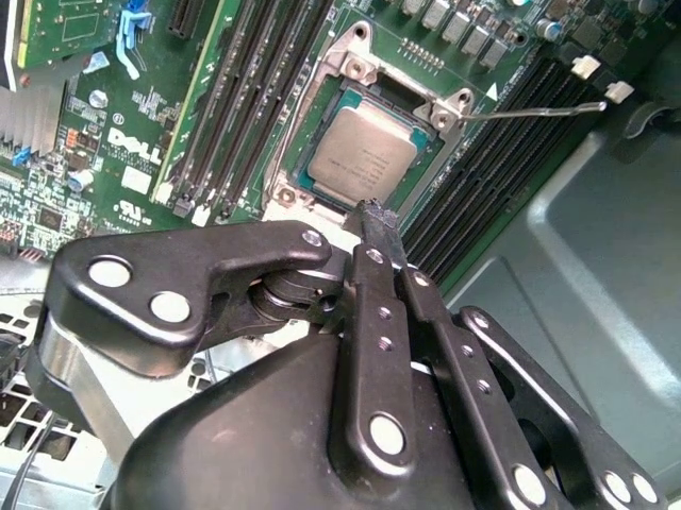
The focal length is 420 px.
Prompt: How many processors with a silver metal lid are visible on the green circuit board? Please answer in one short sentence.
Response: One processor with a silver metal lid is visible.

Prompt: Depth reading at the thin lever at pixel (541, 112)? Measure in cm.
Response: Close to 15.0 centimetres.

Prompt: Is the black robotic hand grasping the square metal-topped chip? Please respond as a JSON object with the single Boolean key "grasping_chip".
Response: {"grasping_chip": false}

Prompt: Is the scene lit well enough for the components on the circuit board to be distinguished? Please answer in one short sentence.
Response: Yes, the scene is lit well enough for the components on the board to be distinguished.

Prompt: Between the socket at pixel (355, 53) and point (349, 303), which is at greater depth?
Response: It would be the socket at pixel (355, 53).

